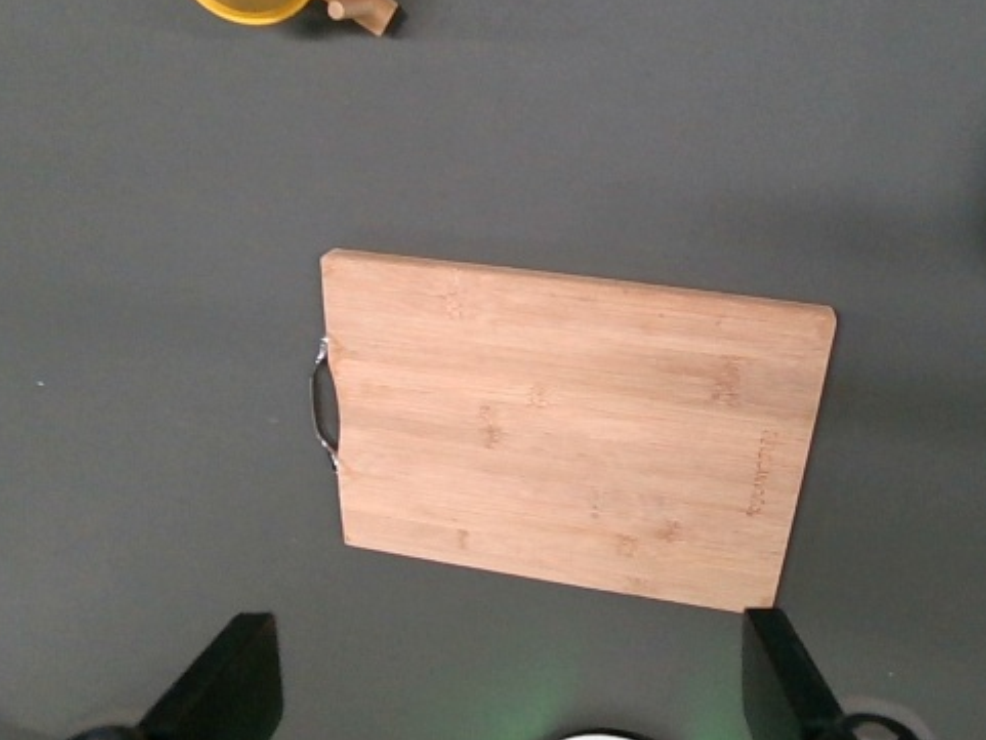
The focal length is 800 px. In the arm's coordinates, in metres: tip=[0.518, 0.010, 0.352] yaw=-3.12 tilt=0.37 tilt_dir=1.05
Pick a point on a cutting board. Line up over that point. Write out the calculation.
Cutting board: pixel (574, 460)
Spot straight below the gripper: (658, 236)
Gap right in the picture ~ -0.052 m
Gap up in the picture ~ -0.156 m
Picture right, in the arm's axes = (cos(yaw), sin(yaw)) = (cos(-3.12), sin(-3.12)) = (-1.000, -0.022)
Picture up, in the arm's axes = (-sin(yaw), cos(yaw)) = (0.022, -1.000)
Move = gap right * picture right + gap up * picture up = -0.052 * (-1.000, -0.022) + (-0.156) * (0.022, -1.000) = (0.049, 0.157) m
Goal = tip + move = (0.518, 0.010) + (0.049, 0.157) = (0.567, 0.167) m
Distance to move = sqrt(0.049**2 + 0.157**2) = 0.164 m
Lined up before moving (within 0.02 m)? 0.164 >= 0.02, so no
